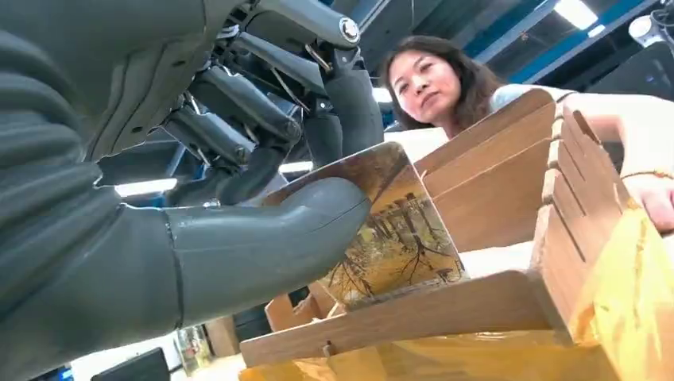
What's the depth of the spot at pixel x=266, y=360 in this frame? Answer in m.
0.177

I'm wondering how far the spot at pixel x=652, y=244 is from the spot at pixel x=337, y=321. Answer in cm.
15.5

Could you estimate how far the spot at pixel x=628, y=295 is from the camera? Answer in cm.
11.0

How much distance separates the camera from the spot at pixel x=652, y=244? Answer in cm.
16.3

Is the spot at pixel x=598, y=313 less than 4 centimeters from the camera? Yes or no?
No.

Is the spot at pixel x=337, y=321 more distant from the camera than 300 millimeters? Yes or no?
No.

